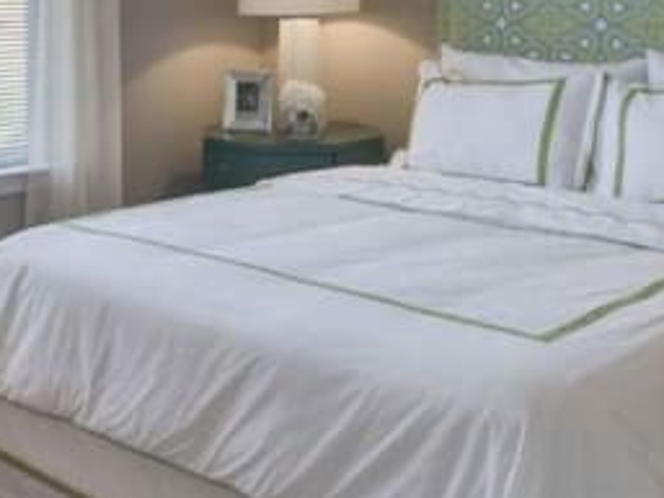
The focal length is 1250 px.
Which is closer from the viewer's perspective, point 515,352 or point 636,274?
point 515,352

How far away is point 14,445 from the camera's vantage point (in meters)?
2.67

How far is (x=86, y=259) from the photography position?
8.48 feet

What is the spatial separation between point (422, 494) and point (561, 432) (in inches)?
9.0

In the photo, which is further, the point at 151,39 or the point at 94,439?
the point at 151,39

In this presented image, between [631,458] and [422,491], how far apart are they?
301 mm

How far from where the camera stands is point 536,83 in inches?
147

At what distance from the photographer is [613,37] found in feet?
13.2

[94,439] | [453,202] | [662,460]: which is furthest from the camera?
[453,202]

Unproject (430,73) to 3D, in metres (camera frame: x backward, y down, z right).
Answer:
(-4.06, -0.56, 0.29)

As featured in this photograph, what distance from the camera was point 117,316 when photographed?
2397 mm

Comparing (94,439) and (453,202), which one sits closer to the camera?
(94,439)

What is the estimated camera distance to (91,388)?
241cm

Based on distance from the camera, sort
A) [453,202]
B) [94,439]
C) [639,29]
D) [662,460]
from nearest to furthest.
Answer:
[662,460]
[94,439]
[453,202]
[639,29]

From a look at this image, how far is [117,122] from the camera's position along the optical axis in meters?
4.20

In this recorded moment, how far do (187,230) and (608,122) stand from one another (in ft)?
4.33

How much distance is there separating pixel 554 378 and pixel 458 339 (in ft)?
0.64

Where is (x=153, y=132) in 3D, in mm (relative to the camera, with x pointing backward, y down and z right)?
(-4532, -427, -656)

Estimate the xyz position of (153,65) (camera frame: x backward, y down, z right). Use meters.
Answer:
(-4.48, -0.67, -0.65)

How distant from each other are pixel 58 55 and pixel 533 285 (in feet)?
7.03

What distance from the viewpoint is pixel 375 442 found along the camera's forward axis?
2.00 m

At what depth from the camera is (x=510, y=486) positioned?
1.85m

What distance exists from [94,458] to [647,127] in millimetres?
1717
